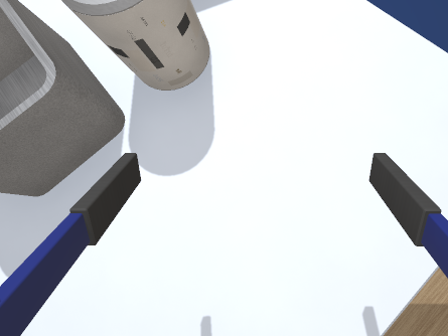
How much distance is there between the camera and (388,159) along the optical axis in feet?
0.39

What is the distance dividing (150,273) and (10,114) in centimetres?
14.8

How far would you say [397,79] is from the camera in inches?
9.20

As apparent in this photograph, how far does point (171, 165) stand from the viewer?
0.857 feet

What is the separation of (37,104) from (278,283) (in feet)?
0.67

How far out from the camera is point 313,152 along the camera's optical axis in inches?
9.37

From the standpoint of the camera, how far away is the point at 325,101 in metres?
0.24

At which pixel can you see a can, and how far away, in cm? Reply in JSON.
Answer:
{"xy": [134, 0], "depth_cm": 16.9}

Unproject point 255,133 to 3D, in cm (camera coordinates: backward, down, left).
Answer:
(-25.1, -3.0, -2.8)

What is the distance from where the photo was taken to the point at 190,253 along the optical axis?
0.24 m

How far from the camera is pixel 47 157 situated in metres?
0.24

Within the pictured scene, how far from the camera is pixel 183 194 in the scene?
0.834 ft

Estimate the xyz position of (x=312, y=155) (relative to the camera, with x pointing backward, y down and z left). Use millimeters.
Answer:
(-238, -10, -73)
